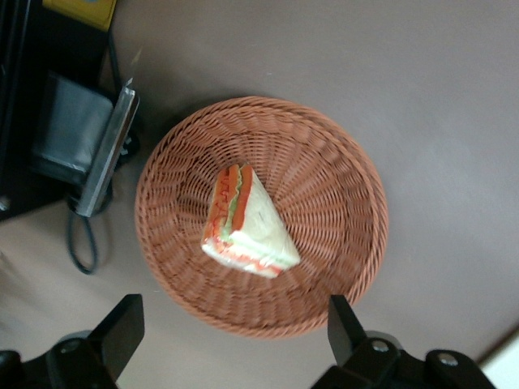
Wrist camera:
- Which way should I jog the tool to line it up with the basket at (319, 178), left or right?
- Easy: right.
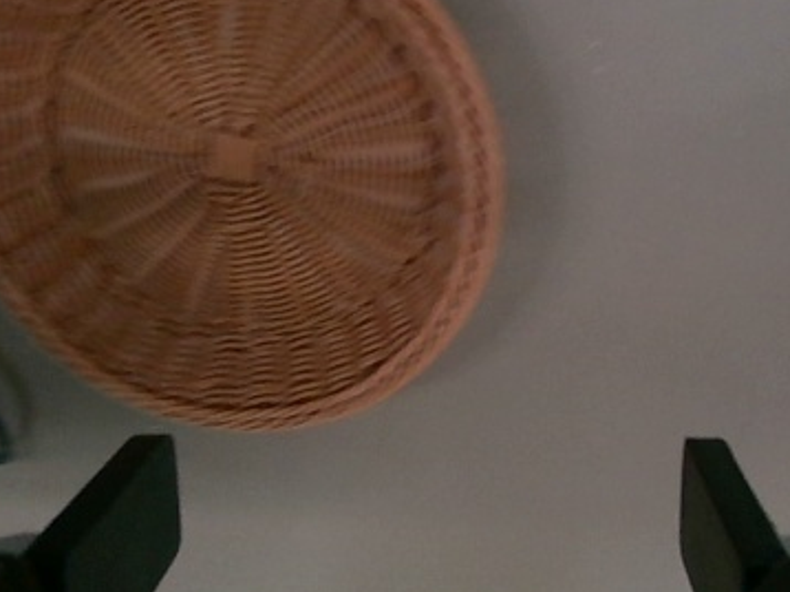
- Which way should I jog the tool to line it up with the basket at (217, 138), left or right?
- Easy: left.
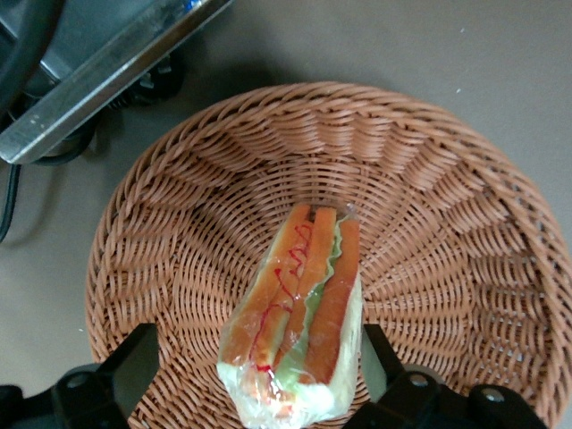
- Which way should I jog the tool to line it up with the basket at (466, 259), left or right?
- Easy: right.
